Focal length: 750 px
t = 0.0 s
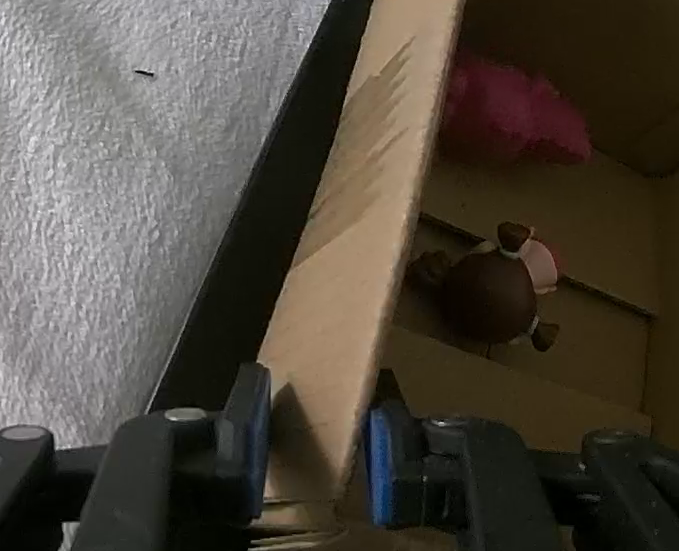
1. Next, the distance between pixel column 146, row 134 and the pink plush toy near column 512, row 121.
Roughly 0.121 meters in a straight line.
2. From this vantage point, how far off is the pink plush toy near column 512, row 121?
I'd estimate 0.241 meters.
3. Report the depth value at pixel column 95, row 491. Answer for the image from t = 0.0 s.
It's about 0.080 meters away.
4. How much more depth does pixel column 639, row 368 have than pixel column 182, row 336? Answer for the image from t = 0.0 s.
Pixel column 639, row 368 is farther by 0.078 meters.
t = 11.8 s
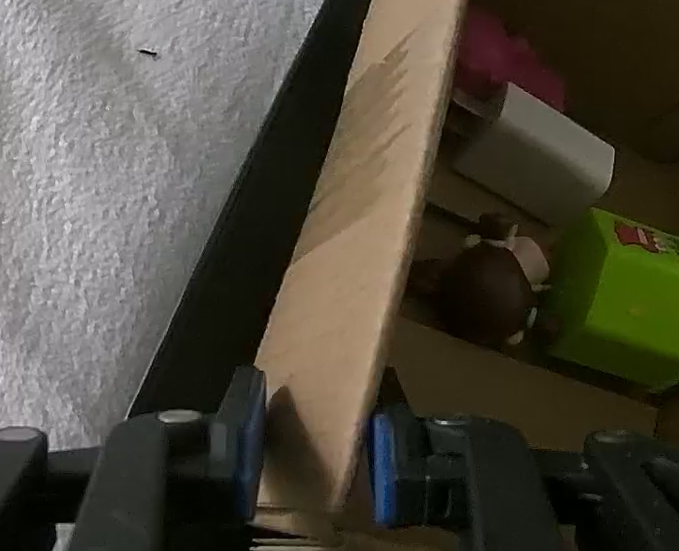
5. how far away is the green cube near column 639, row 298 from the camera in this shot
It's about 0.220 meters away.
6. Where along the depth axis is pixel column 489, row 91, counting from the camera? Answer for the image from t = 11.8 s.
The camera is 0.233 meters from pixel column 489, row 91.
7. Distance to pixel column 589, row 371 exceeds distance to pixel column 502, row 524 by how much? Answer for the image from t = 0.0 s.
Approximately 0.182 meters.
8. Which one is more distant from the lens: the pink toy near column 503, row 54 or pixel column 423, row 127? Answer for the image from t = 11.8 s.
Farther: the pink toy near column 503, row 54
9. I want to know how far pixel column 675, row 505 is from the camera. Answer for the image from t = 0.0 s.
I'd estimate 0.083 meters.
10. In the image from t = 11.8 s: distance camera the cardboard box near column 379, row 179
0.158 meters.
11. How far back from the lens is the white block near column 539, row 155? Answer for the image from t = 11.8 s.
Approximately 0.228 meters.
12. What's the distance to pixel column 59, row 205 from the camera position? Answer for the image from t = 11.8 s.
The depth is 0.212 meters.
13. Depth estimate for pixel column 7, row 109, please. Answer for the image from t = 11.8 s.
Approximately 0.214 meters.
